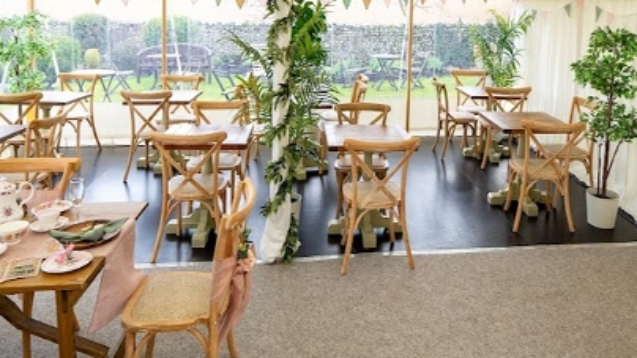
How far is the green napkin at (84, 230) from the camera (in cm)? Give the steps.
Endpoints: (49, 234), (123, 227)
True size: about 30.7 cm
Apparent size = sqrt((123 - 49)^2 + (234 - 227)^2) = 74 px
Focal length: about 620 px
Depth = focal length * true size / apparent size = 620 * 30.7 / 74 = 257.2 cm
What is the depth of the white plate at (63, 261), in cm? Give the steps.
Endpoints: (40, 266), (93, 255)
True size: about 20.7 cm
Apparent size = sqrt((93 - 40)^2 + (266 - 255)^2) = 54 px
Depth = focal length * true size / apparent size = 620 * 20.7 / 54 = 237.7 cm
